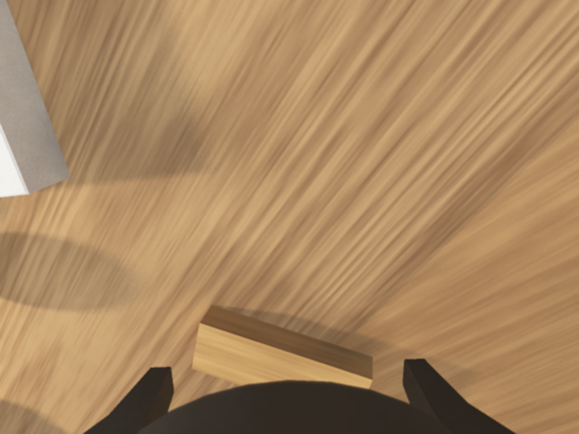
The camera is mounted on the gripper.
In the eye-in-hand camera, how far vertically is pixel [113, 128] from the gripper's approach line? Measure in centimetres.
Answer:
7.7cm up
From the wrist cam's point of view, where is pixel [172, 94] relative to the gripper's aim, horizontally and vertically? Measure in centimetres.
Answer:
4.5cm left, 9.1cm up
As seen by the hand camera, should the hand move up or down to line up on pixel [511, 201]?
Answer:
up
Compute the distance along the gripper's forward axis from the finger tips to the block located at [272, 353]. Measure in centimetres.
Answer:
approximately 4.2cm
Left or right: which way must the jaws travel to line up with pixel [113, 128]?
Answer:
left
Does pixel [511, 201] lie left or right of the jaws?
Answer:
right
